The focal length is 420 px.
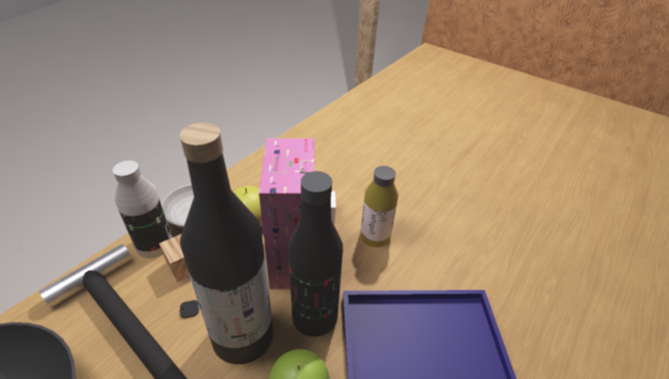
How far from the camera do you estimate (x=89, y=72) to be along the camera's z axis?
2.284m

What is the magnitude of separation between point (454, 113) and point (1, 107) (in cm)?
214.3

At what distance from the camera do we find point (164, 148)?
179.8 centimetres

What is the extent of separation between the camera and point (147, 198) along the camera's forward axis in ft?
1.785

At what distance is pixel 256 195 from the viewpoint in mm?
622

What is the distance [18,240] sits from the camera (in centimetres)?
138.9

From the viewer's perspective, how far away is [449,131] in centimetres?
88.1

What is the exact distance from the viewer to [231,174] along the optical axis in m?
0.751

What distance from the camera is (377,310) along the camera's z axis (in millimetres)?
549

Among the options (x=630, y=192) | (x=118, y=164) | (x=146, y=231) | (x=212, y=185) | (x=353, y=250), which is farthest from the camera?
(x=630, y=192)

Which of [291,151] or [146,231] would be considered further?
[146,231]

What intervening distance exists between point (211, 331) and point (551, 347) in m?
0.415

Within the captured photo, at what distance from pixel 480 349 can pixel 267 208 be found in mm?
314

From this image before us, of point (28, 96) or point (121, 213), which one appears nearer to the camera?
point (121, 213)

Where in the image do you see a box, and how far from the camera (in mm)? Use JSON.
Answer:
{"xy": [282, 200], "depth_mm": 461}

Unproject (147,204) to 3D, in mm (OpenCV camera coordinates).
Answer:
(-245, 19, 546)

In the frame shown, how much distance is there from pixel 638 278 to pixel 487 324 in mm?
259

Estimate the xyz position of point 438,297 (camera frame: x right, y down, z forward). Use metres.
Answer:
(0.141, 0.146, 0.564)

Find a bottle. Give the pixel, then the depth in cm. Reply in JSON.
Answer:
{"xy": [224, 253], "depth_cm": 36.6}
